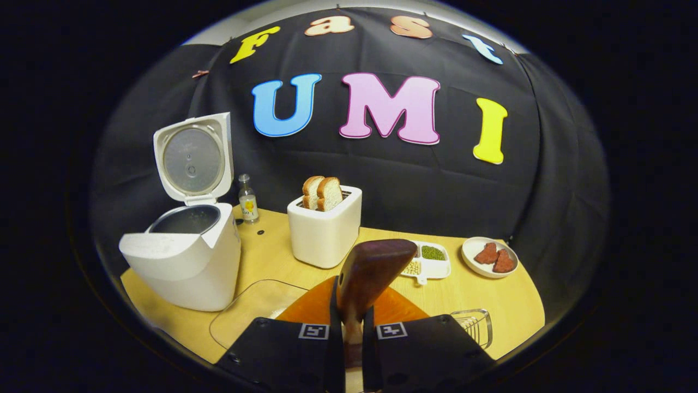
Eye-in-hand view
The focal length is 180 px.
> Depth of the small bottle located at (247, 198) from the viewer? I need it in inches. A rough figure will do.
21 in.
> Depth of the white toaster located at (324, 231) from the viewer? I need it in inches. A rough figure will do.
14 in.
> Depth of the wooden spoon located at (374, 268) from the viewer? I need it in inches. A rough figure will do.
3 in.
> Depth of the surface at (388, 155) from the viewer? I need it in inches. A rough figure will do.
23 in.
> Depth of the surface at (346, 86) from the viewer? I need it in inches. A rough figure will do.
20 in.
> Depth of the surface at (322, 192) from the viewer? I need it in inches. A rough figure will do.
14 in.
